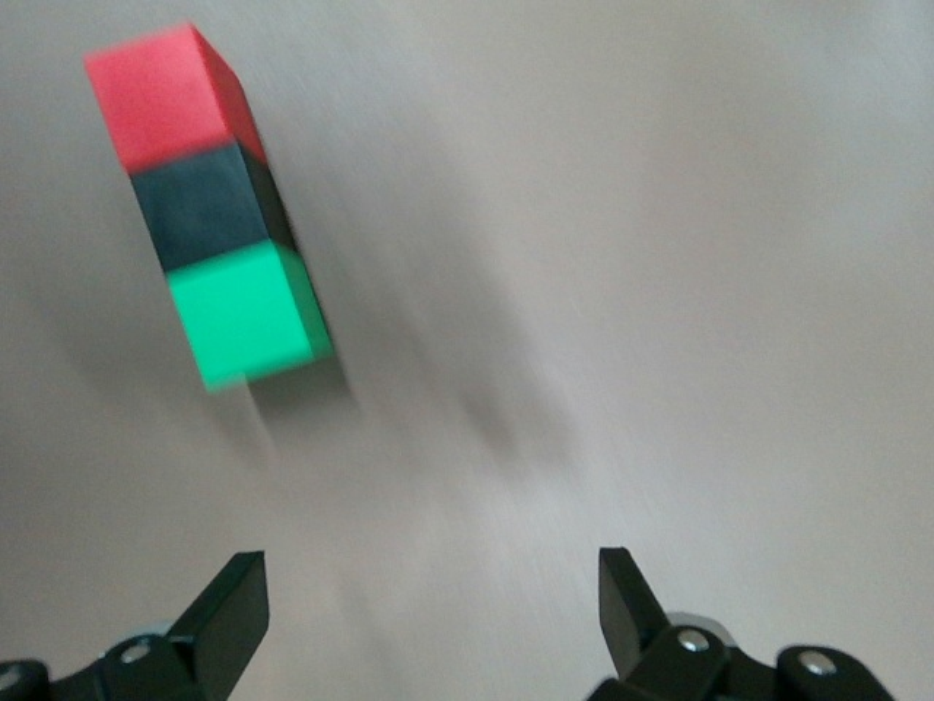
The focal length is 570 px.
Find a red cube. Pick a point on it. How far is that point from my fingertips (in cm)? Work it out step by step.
Where the fingertips would meet: pixel (433, 558), depth ≈ 16.4 cm
Red cube: pixel (158, 95), depth ≈ 16.9 cm
Forward = object depth − fingertip depth = 16.9 − 16.4 = 0.5 cm
Right of the fingertips ≈ -8.3 cm
Down from the fingertips ≈ -13.7 cm
Total distance = √(forward² + right² + down²) = √(0.5² + (-8.3)² + (-13.7)²) = 16.0 cm
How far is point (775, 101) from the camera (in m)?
0.218
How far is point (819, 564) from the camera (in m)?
0.227
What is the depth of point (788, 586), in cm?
22.7
